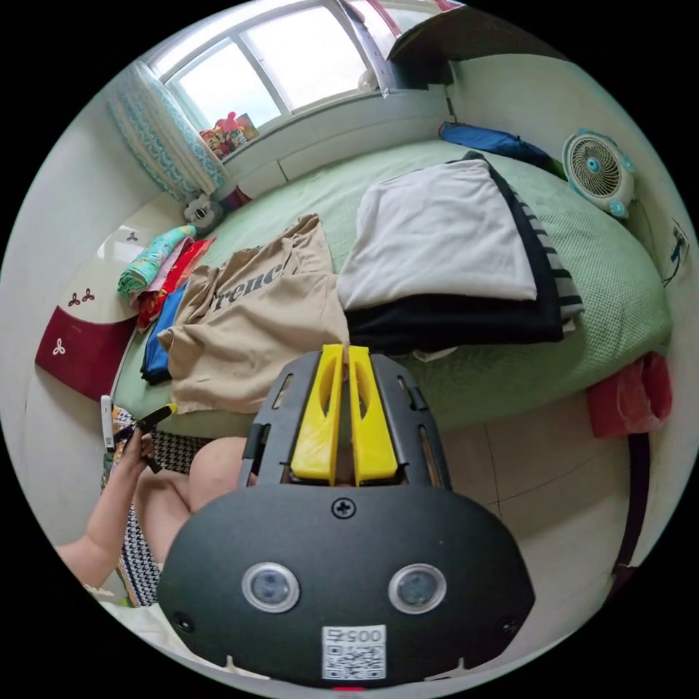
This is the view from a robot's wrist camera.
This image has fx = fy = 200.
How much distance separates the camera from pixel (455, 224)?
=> 20.4 cm
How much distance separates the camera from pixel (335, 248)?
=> 41.1 cm
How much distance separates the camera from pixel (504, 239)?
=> 17.8 cm
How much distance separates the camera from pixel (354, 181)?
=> 65.9 cm
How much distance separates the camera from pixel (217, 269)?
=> 53.4 cm
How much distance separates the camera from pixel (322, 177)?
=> 90.2 cm
